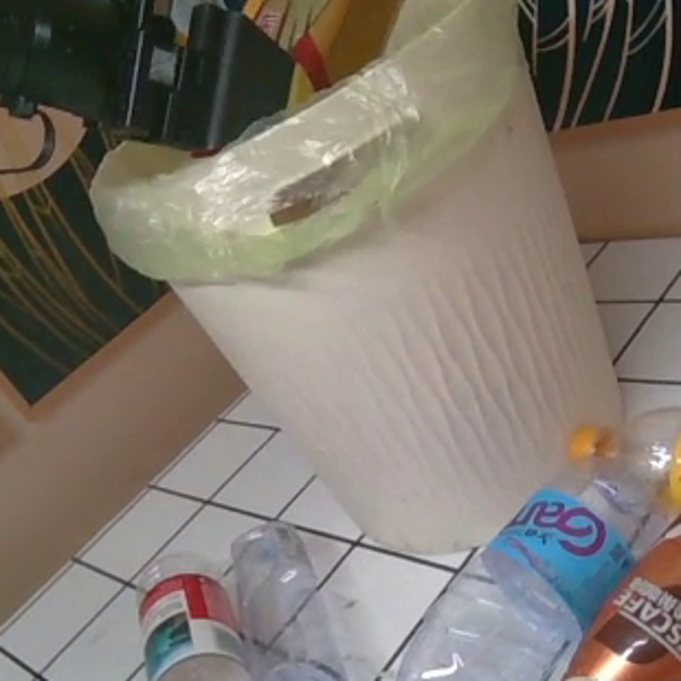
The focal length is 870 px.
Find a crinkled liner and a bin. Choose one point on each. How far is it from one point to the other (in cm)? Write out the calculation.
Crinkled liner: pixel (236, 214), depth ≈ 41.4 cm
Bin: pixel (376, 258), depth ≈ 43.5 cm
Gap across the image ≈ 6.9 cm
Depth gap = 43.5 − 41.4 = 2.1 cm
Straight-line distance = √(gap across the image² + depth gap²) = √(6.9² + 2.1²) = 7.2 cm
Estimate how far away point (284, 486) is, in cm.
74.2
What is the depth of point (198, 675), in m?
0.514
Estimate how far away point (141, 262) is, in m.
0.471
